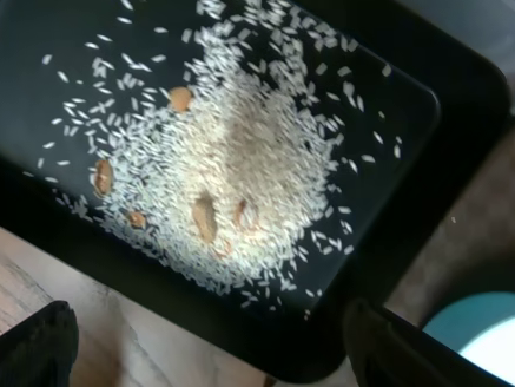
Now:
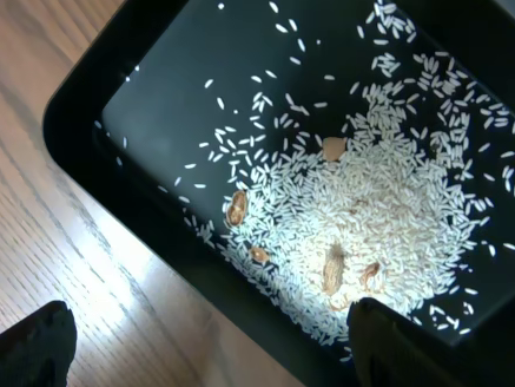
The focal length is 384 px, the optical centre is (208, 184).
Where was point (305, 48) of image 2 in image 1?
[132, 6]
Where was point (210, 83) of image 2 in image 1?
[49, 58]
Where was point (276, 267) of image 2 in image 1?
[156, 227]
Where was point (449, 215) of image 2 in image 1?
[306, 140]
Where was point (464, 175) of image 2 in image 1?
[310, 99]
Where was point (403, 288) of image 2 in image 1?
[279, 220]
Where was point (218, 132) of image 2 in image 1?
[67, 106]
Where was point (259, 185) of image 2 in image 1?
[120, 150]
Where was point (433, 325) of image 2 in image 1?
[318, 251]
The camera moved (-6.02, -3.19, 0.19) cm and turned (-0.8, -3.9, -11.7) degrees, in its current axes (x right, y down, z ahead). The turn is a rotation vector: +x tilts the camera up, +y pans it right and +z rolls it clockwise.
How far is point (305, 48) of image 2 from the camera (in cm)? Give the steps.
Match in image 1: (132, 6)
Lens distortion: small
Corrected for the turn = (132, 6) rotated by (0.8, 3.9, 11.7) degrees = (196, -8)
Disparity in x = 196 - 305 = -109 px
Pixels from centre = 196 - 208 = -12 px
Depth = (focal length · move right - pixels from centre · move ahead) / disparity = (384 · (-6.02) - (-12) · 0.19) / (-109) = (-2311.68 - (-2.28)) / (-109) = -2309.4 / (-109) = 21.2 cm
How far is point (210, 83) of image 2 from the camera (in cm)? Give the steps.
Match in image 1: (49, 58)
Lens distortion: small
Corrected for the turn = (49, 58) rotated by (0.8, 3.9, 11.7) degrees = (106, 28)
Disparity in x = 106 - 210 = -104 px
Pixels from centre = 106 - 208 = -102 px
Depth = (focal length · move right - pixels from centre · move ahead) / disparity = (384 · (-6.02) - (-102) · 0.19) / (-104) = (-2311.68 - (-19.38)) / (-104) = -2292.3 / (-104) = 22.0 cm
